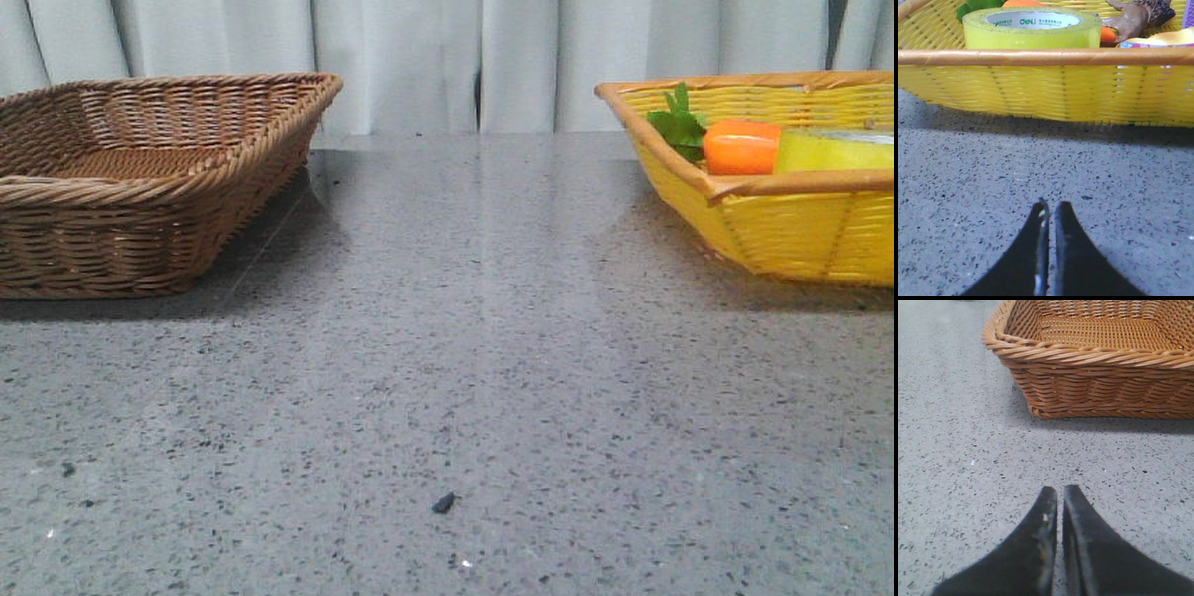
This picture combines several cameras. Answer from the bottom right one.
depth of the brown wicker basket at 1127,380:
19.3 cm.
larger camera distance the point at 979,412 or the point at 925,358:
The point at 925,358.
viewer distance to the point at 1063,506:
10.4 cm.
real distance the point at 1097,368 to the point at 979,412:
11.5 cm.
